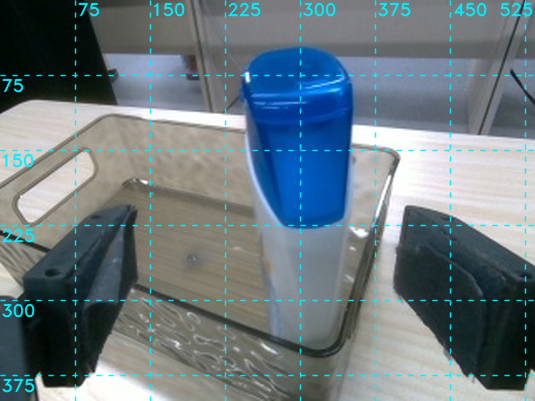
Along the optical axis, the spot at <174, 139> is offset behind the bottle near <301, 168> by 21.9 centimeters.
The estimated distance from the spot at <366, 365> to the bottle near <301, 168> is 16.0 centimeters.
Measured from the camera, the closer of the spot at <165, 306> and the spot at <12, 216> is the spot at <165, 306>.
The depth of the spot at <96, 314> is 7.1 centimeters.
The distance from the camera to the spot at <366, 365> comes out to 21.7 centimeters.
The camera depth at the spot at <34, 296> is 6.0 centimeters.
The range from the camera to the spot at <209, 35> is 166.3 centimeters.
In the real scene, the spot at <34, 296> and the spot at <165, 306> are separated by 11.4 centimeters, point to point.
